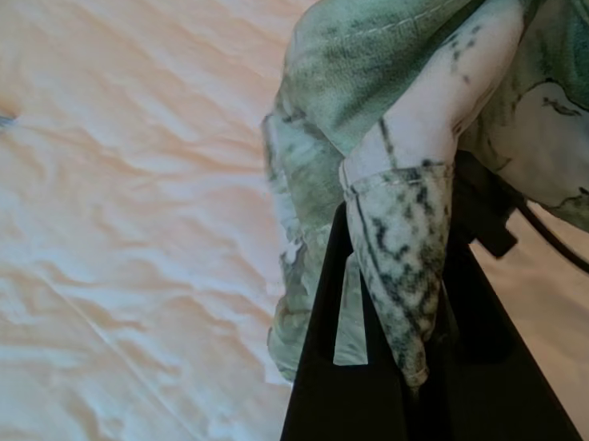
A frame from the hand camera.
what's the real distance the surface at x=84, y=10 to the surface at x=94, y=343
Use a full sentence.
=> The distance separating the surface at x=84, y=10 and the surface at x=94, y=343 is roughly 45.1 cm.
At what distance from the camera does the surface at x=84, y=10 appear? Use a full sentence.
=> The camera sees the surface at x=84, y=10 at a depth of 70.6 cm.
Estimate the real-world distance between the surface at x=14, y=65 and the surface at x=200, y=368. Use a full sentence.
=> The actual distance between the surface at x=14, y=65 and the surface at x=200, y=368 is close to 46.1 cm.
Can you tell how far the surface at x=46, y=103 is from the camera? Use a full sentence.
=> The surface at x=46, y=103 appears at a camera distance of 64.4 cm.
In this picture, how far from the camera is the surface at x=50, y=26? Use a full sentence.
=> Relative to the camera, the surface at x=50, y=26 sits at a depth of 69.9 cm.
